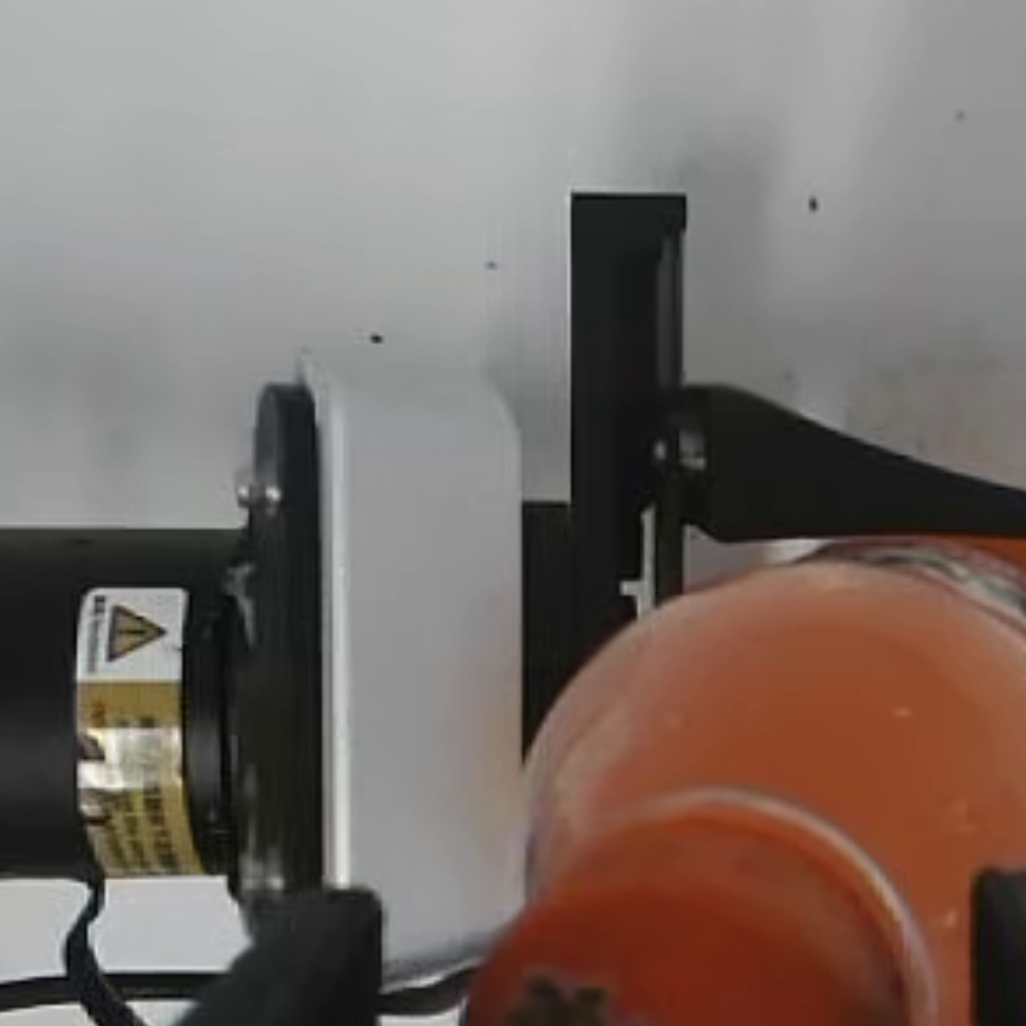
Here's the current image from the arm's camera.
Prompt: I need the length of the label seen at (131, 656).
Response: 4.3 cm

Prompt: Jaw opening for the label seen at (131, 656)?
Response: 1.5 cm

